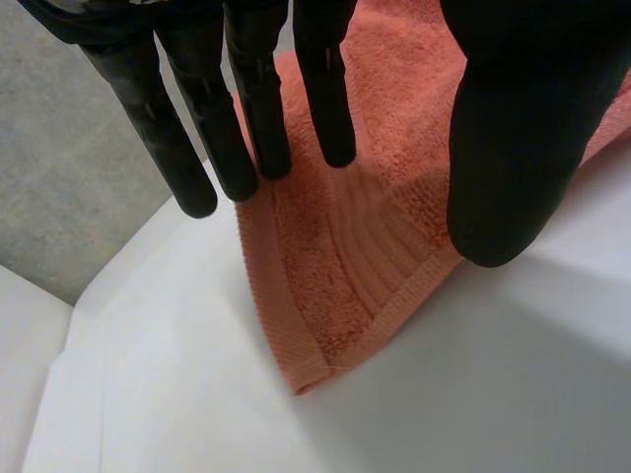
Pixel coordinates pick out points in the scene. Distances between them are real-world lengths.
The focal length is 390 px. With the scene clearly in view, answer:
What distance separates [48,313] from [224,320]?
34.8 centimetres

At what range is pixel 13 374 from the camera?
12.38 inches

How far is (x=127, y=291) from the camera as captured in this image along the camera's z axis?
353 mm

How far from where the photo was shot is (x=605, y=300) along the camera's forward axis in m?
0.094

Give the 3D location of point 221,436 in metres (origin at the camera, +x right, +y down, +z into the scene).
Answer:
(-0.037, 0.076, 0.148)

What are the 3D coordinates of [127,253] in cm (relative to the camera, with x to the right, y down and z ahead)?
(-23.4, 1.7, 47.8)

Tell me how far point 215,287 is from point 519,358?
0.180 meters

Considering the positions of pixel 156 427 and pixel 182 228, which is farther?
pixel 182 228

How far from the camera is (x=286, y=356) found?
13.7 cm

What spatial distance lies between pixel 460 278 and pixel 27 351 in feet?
1.309

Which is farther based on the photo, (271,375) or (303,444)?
(271,375)

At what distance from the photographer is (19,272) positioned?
47.9 centimetres

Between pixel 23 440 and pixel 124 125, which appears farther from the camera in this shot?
pixel 124 125

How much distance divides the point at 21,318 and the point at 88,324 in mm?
74

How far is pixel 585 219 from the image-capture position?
111mm

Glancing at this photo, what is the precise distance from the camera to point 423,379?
0.110 m

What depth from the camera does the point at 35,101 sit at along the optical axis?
44.4 cm
